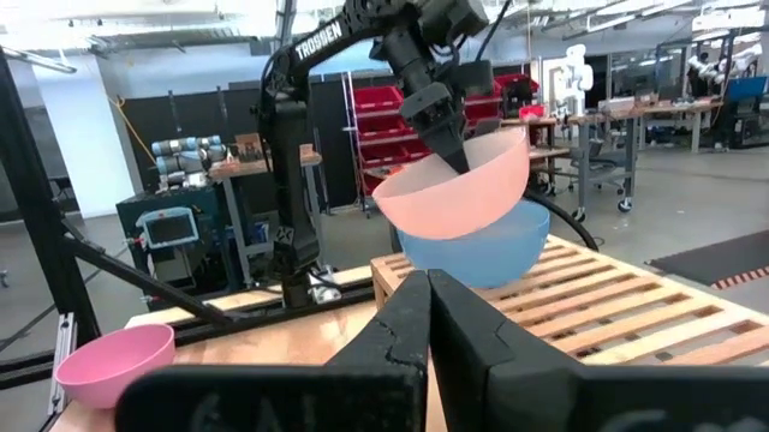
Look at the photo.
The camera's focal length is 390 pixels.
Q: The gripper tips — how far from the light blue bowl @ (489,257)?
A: 28 cm
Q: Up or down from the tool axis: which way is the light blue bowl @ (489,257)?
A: down
